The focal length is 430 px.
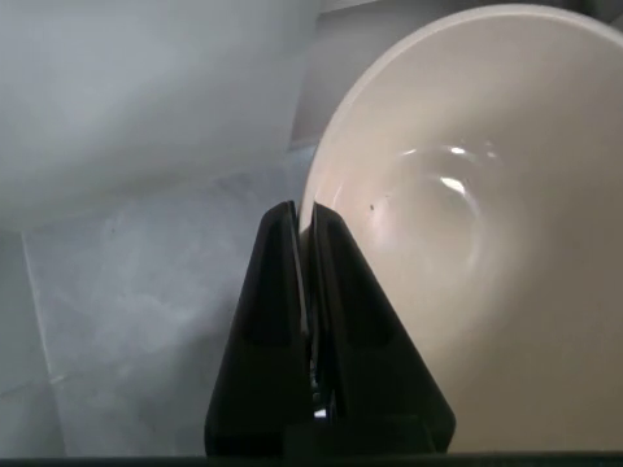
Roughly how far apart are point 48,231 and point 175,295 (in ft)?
0.750

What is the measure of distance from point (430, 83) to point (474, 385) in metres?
0.112

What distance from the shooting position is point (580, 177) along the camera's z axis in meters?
0.169

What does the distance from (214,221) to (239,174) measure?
0.090 metres

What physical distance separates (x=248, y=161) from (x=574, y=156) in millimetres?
461

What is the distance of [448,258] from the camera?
18.1 centimetres

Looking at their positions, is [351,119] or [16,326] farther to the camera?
[16,326]

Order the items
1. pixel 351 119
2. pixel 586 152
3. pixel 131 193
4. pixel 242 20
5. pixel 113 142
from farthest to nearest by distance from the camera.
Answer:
pixel 131 193
pixel 113 142
pixel 242 20
pixel 586 152
pixel 351 119

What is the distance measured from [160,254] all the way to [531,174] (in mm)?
594

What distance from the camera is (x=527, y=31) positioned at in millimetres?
133

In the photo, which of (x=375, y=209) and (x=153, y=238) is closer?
(x=375, y=209)

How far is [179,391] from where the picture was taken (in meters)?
0.642

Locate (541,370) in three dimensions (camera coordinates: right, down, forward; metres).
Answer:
(0.084, 0.051, 0.163)

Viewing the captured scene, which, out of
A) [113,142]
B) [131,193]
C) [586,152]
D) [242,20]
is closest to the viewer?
[586,152]

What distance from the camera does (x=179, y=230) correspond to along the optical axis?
677 millimetres

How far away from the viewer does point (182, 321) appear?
65.7 cm

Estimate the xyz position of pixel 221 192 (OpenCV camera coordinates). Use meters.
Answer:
(-0.152, -0.068, 0.699)

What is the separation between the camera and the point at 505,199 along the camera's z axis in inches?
7.08

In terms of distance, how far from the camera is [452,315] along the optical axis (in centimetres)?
17.9

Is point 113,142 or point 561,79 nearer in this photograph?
point 561,79

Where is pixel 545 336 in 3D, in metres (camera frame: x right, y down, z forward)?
(0.089, 0.039, 0.169)

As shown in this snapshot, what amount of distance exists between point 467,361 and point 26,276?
2.210 feet

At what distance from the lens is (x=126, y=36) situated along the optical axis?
0.255 m
